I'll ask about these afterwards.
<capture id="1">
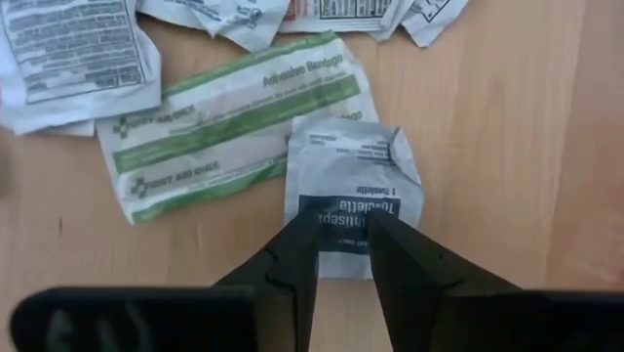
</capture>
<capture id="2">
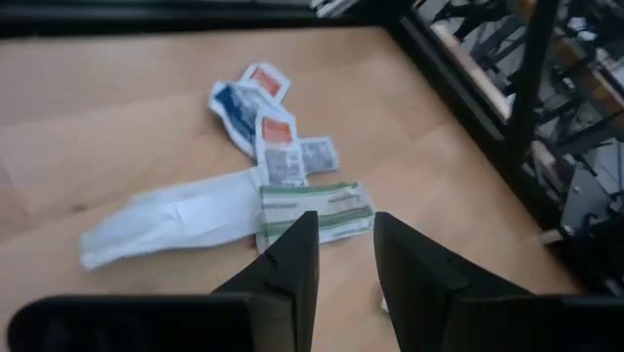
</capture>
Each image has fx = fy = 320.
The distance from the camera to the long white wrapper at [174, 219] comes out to 5.6 inches.
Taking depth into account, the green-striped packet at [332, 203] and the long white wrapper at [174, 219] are 3.7 inches apart.
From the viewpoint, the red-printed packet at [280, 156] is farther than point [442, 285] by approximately 5.2 inches.
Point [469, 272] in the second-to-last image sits 2.6 inches from the camera.
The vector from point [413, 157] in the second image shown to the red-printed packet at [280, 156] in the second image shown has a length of 5.5 inches.
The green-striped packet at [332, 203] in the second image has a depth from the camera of 7.8 inches.
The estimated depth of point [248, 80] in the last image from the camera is 8.2 inches.
